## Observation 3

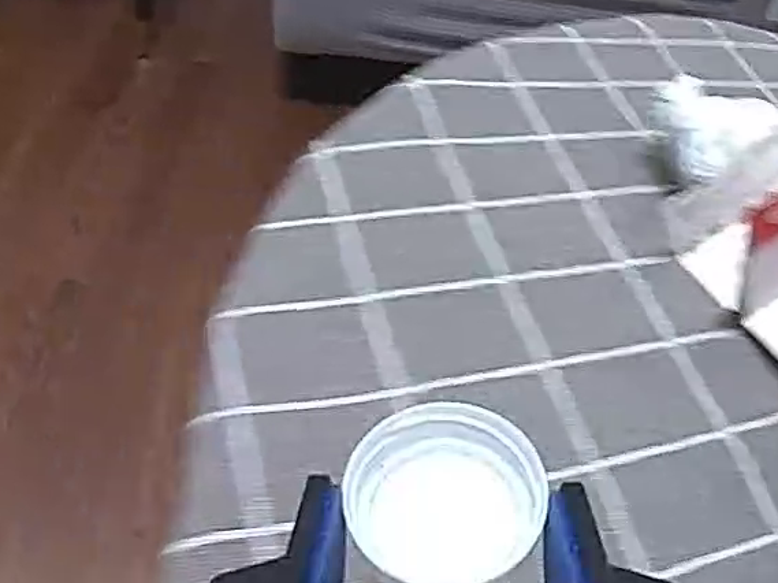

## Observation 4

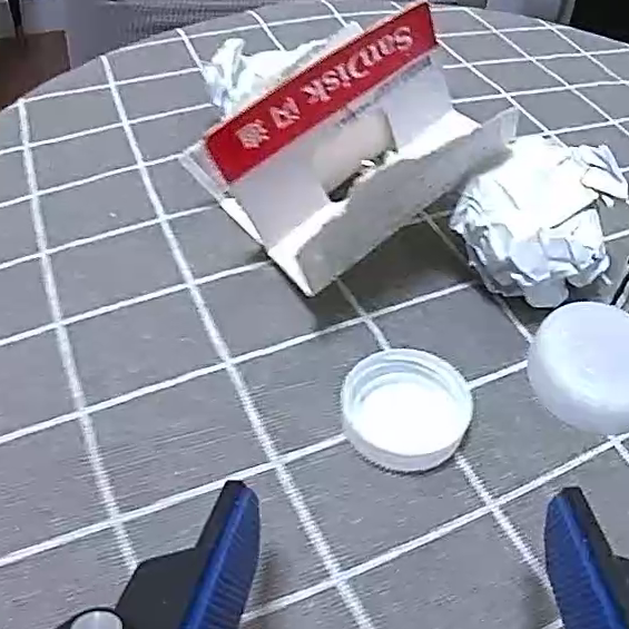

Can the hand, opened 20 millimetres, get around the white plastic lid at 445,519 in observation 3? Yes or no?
no
